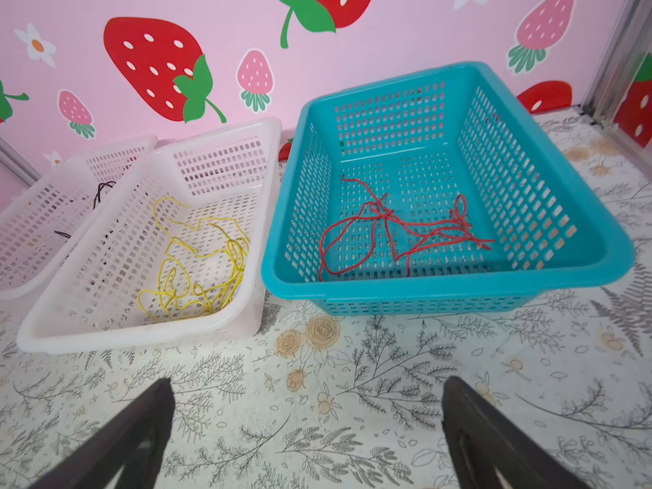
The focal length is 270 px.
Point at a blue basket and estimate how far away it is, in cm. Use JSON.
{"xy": [429, 288], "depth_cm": 19.2}
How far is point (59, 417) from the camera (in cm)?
32.6
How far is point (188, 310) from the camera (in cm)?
36.9
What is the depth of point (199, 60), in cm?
47.9
